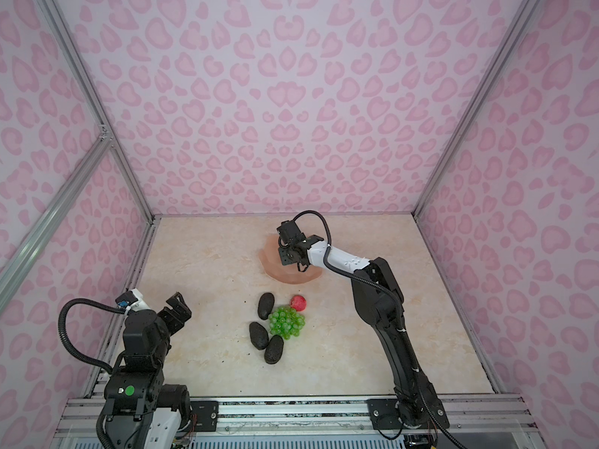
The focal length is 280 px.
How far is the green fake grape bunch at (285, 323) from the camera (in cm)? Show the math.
True size ≈ 10.4 cm
Edge pixels: (273, 311), (297, 335)
Size in the image = √((297 − 273)² + (335 − 311)²) = 34 px
Distance = focal length × true size / size in the image = 280 × 10.4 / 34 = 85.6 cm
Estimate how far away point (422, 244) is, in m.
1.134
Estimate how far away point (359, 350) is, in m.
0.863
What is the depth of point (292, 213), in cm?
126.1
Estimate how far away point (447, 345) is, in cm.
87.3
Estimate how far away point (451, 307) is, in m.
0.960
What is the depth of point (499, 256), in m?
0.851
